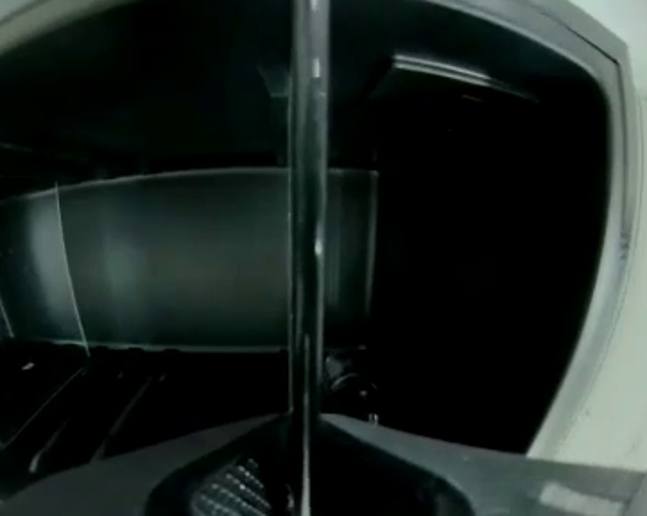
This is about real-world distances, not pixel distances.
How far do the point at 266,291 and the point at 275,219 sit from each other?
0.094 meters

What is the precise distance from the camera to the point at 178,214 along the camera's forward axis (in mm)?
316

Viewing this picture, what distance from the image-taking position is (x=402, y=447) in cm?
6.6

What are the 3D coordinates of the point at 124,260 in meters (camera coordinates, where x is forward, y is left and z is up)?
(0.319, 0.277, 0.000)

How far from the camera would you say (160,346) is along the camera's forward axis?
34.6cm

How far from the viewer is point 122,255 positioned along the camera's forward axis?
317 mm

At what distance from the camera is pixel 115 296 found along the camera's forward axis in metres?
0.326

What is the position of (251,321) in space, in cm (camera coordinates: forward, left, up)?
(35.1, 9.7, -8.7)

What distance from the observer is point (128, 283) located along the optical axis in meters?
0.326

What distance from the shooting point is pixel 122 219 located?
308 millimetres

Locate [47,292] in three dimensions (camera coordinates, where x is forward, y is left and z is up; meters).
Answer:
(0.310, 0.449, -0.050)

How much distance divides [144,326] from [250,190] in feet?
0.834

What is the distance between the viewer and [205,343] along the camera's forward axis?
0.351 meters

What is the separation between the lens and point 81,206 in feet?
0.970

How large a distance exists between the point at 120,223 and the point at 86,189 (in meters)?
0.076
